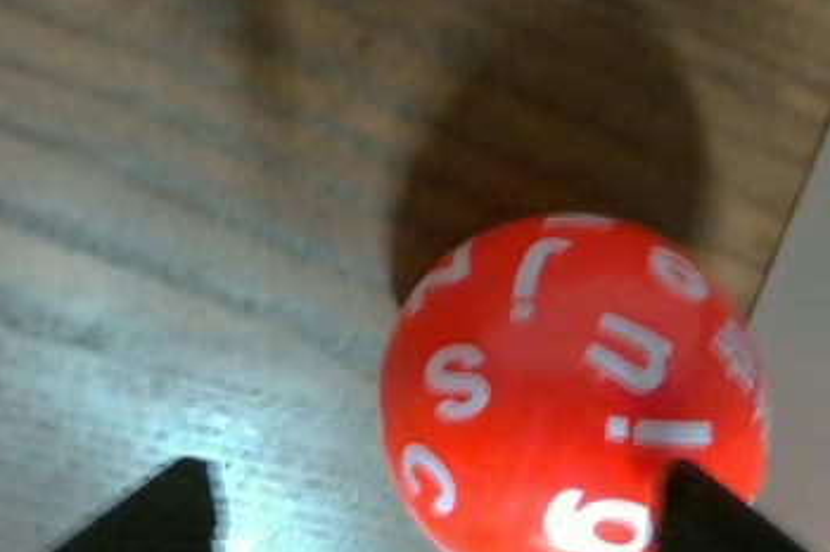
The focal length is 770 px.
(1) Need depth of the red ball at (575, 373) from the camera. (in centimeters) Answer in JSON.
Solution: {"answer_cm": 10.3}
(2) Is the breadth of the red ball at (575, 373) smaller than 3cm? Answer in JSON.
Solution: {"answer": false}
